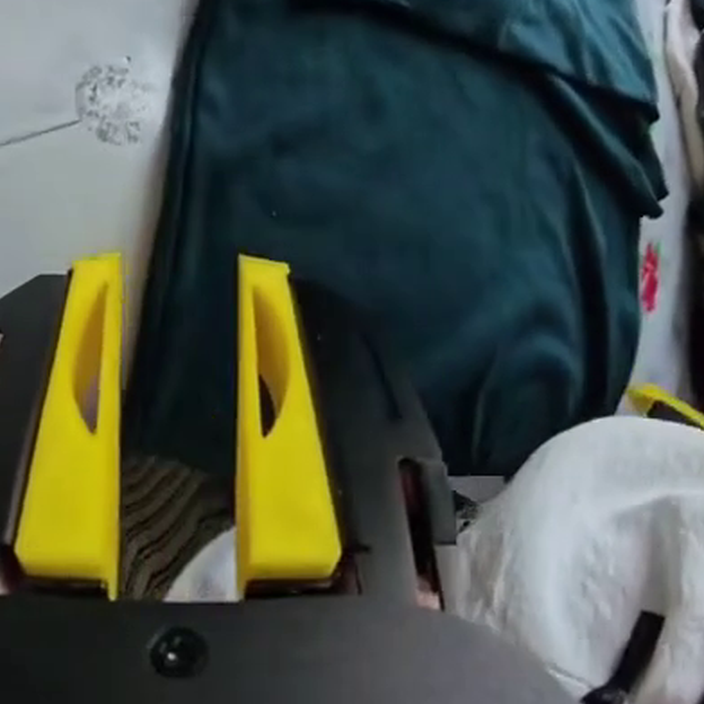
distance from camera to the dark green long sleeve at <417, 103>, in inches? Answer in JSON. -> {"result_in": 11.2}
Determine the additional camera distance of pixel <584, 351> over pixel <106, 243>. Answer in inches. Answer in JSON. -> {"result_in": 11.3}
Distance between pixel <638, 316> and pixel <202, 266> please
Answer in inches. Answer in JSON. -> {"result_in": 19.9}
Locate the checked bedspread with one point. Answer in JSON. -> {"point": null}
